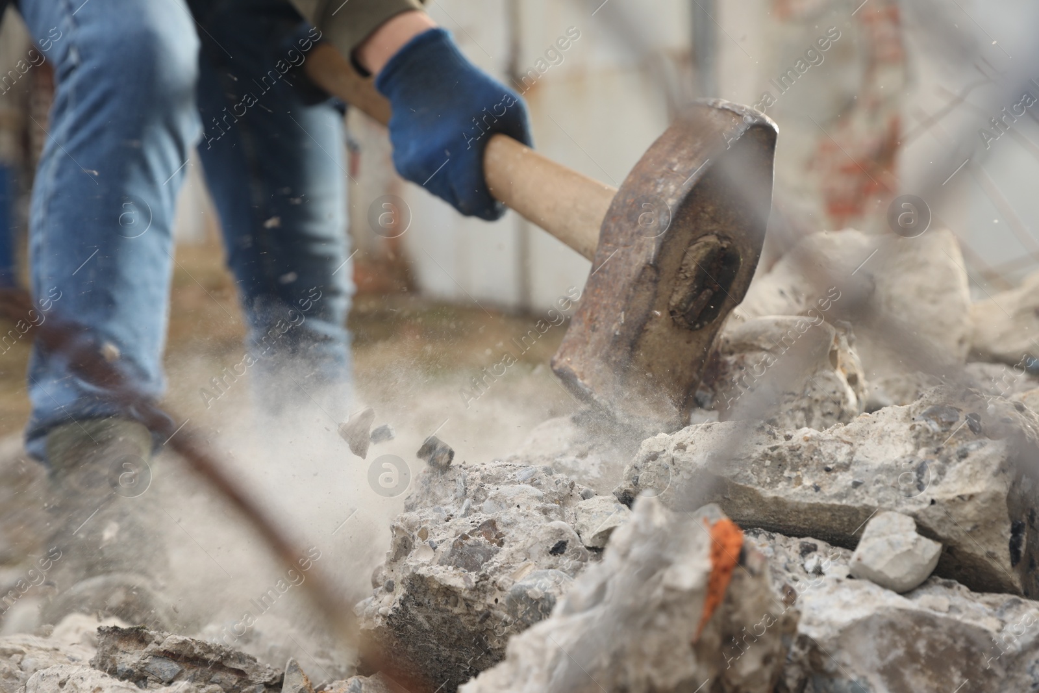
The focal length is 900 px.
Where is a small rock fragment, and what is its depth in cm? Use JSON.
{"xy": [893, 553], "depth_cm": 48.8}
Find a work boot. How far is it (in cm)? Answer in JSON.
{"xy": [105, 524], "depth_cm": 79.7}
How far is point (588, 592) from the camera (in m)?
0.419
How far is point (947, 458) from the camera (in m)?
0.523
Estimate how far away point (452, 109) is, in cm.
87.5
